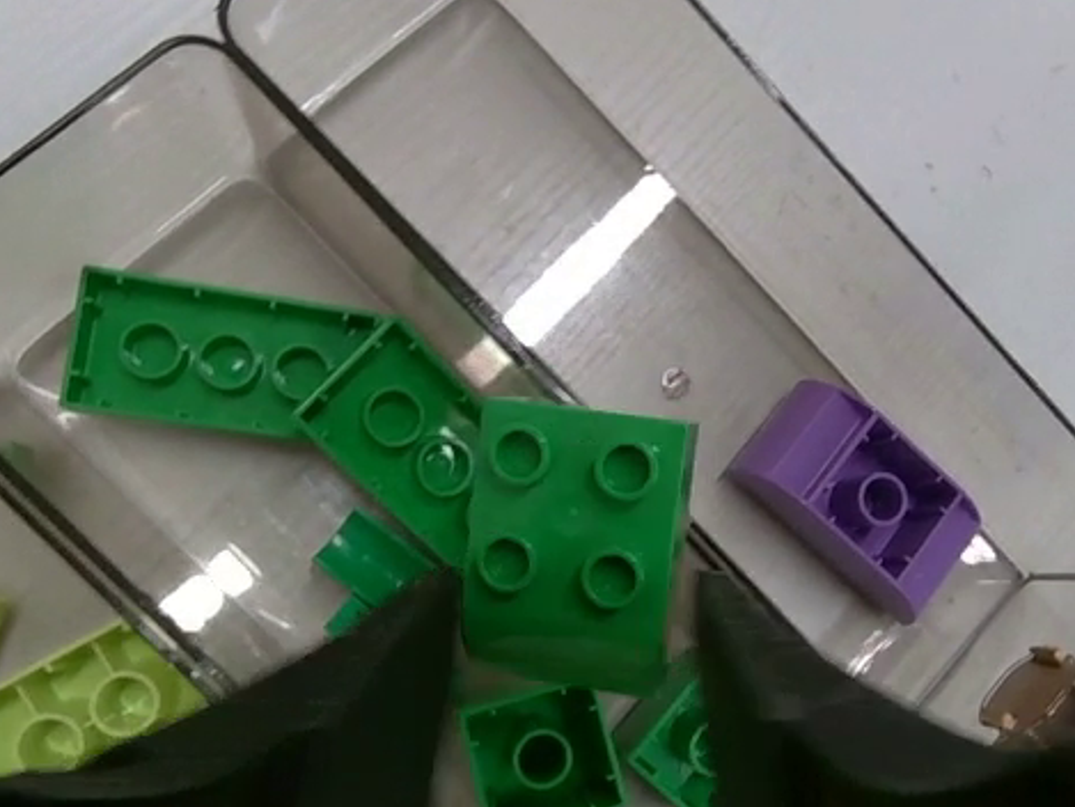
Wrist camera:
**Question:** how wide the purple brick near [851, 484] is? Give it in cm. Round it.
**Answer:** 4 centimetres wide.

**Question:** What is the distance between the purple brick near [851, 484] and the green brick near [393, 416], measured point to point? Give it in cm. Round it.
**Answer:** They're about 11 centimetres apart.

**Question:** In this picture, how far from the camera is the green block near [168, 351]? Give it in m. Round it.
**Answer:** 0.20 metres.

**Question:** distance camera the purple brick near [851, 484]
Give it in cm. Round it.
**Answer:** 22 centimetres, roughly.

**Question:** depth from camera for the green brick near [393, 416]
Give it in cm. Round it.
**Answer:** About 20 centimetres from the camera.

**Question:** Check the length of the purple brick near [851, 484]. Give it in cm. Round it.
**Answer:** Roughly 6 centimetres at its longest.

